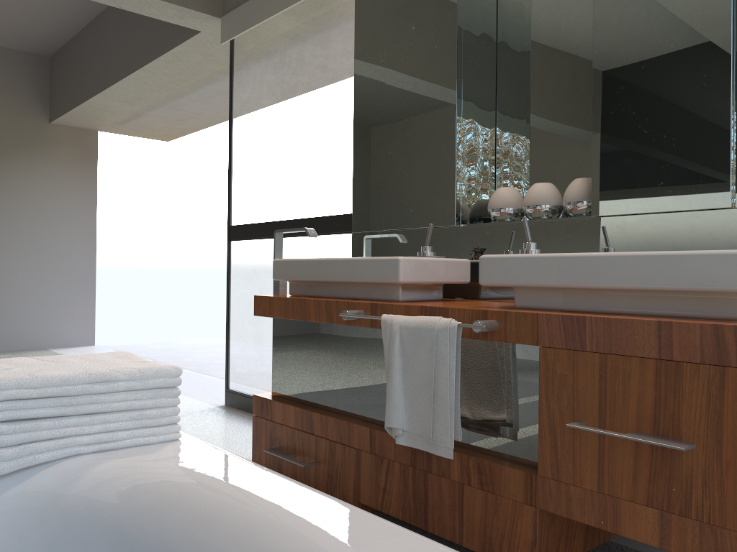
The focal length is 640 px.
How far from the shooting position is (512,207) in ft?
7.42

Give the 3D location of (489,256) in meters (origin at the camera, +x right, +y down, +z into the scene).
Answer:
(0.34, -0.04, 1.77)

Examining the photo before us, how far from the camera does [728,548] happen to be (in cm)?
124

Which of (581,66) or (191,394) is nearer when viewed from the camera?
(581,66)

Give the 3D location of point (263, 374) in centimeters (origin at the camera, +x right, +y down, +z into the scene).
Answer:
(-147, 147, 896)

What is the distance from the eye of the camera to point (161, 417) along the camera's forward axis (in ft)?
3.58

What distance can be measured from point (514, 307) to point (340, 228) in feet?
4.45

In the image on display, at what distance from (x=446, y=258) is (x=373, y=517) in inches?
58.3

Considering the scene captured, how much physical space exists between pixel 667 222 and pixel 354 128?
1471 millimetres

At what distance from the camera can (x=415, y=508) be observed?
1.88 meters

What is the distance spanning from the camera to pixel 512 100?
2.47 meters

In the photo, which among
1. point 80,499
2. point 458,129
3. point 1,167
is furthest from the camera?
point 1,167

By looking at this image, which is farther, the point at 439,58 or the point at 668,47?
the point at 439,58

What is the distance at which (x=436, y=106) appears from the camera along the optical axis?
8.03 ft

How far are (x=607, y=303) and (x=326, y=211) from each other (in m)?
4.09

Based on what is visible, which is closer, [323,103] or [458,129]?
[458,129]

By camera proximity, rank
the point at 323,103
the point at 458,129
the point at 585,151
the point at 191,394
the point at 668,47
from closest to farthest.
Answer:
the point at 668,47 → the point at 585,151 → the point at 458,129 → the point at 191,394 → the point at 323,103

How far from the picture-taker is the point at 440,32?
2440mm

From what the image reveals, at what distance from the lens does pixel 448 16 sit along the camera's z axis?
2407mm

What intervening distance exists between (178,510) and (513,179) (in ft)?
6.34

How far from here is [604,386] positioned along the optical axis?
1441mm

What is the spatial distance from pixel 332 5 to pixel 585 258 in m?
7.56

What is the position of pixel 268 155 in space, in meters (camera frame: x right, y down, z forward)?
(-0.95, -1.09, 6.10)
